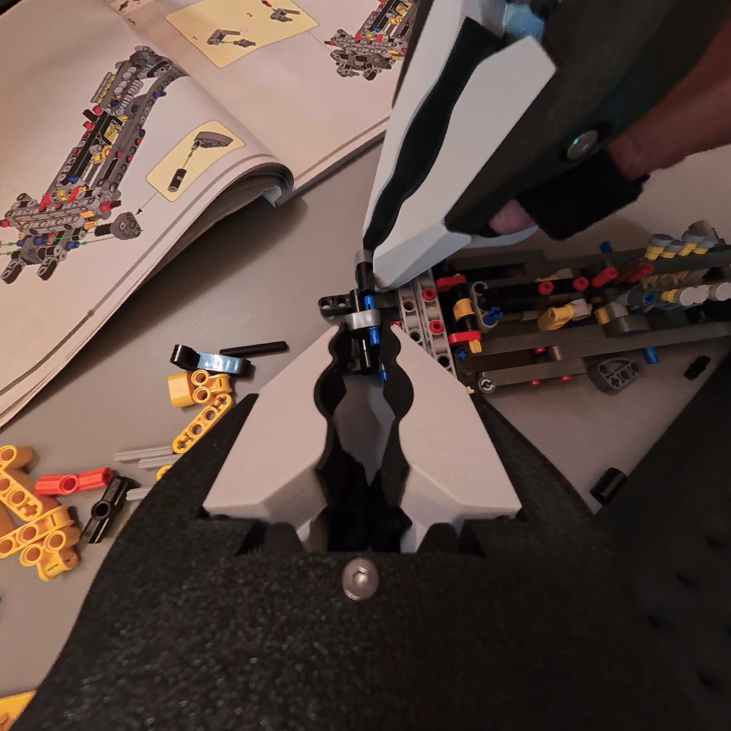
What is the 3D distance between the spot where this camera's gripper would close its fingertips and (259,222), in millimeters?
90

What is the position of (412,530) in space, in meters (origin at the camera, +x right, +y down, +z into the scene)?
(0.020, 0.072, 0.133)

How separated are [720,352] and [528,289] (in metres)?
0.139

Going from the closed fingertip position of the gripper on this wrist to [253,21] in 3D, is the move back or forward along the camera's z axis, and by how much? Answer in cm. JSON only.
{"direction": "forward", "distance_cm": 5.5}

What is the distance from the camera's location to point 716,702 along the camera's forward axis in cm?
11.1

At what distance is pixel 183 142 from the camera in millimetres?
149

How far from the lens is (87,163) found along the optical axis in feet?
0.508

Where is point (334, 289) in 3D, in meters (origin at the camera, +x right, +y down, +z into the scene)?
(-0.017, -0.041, 0.164)

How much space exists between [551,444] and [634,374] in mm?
58

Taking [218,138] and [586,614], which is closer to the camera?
[586,614]

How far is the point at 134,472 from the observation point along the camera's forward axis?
132 millimetres

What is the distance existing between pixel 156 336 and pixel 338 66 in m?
0.211

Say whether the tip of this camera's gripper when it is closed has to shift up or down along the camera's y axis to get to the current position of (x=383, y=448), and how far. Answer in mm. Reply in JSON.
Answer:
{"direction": "down", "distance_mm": 54}

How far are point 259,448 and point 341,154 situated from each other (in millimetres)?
183

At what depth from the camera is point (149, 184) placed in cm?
14.6

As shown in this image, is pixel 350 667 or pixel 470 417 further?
pixel 470 417

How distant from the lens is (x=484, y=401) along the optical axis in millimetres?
95

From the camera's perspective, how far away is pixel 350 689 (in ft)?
0.129

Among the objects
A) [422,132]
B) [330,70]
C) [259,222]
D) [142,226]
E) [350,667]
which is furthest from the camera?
[330,70]

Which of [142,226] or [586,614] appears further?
[142,226]

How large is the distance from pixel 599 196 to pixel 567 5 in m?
0.042

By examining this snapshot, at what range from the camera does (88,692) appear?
0.039 meters

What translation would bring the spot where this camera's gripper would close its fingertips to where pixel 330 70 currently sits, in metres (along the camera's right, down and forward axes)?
(-0.023, -0.181, 0.050)

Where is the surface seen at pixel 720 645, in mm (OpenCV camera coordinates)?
(134, 106, 116)

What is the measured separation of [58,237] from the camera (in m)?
0.147

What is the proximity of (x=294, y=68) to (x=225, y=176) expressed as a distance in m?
0.122

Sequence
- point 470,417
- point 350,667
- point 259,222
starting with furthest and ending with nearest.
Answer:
point 259,222 > point 470,417 > point 350,667
